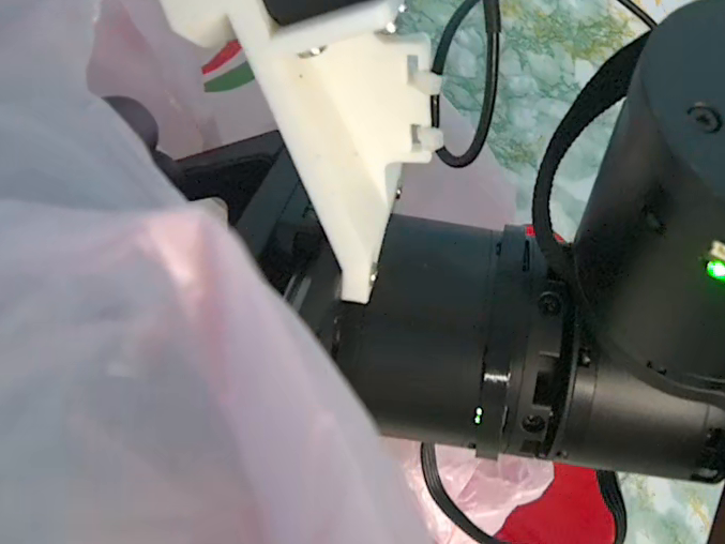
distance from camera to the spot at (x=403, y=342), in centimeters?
Around 17.5 cm
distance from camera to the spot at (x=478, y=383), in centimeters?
Around 17.4 cm
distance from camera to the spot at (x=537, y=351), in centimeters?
Around 17.2 cm
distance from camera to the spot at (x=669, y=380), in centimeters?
Around 14.8 cm
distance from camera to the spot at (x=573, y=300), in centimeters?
Around 17.2 cm
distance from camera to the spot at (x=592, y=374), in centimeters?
Around 17.0 cm
